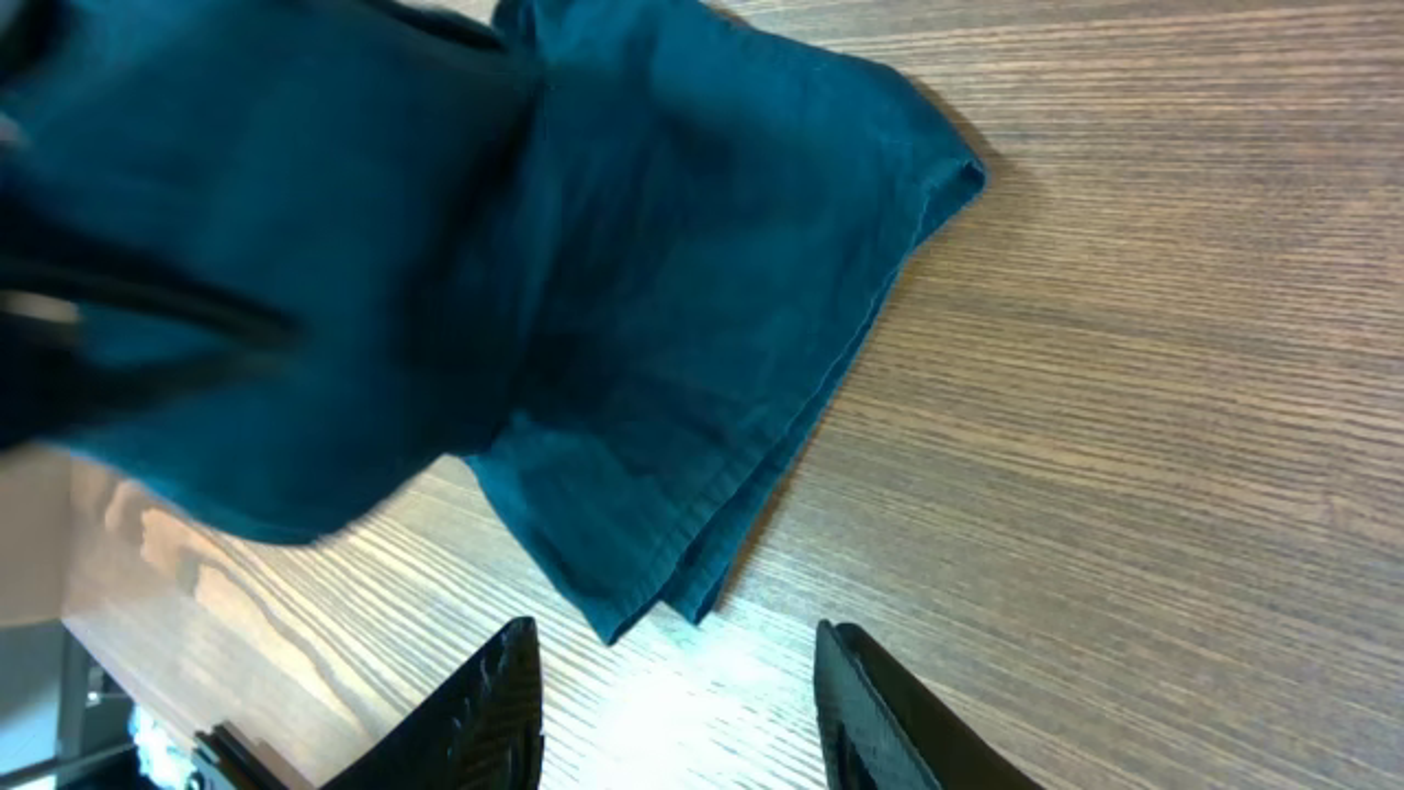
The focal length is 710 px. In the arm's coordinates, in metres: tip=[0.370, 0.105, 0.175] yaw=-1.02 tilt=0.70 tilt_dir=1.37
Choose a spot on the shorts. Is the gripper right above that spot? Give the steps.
Shorts: pixel (659, 439)
Where the gripper would land: (971, 503)
Gap right in the image: about -0.136 m
Gap up in the image: about 0.019 m
Image right, in the arm's axes = (cos(yaw), sin(yaw)) = (cos(-1.02), sin(-1.02)) = (0.523, -0.852)
Image up, in the arm's axes = (-sin(yaw), cos(yaw)) = (0.852, 0.523)
Move = gap right * image right + gap up * image up = -0.136 * (0.523, -0.852) + 0.019 * (0.852, 0.523) = (-0.055, 0.126) m
New position = tip + move = (0.370, 0.105) + (-0.055, 0.126) = (0.315, 0.231) m
Distance to move = sqrt((-0.055)^2 + 0.126^2) = 0.137 m
Lined up (within 0.02 m)? 0.137 >= 0.02, so no
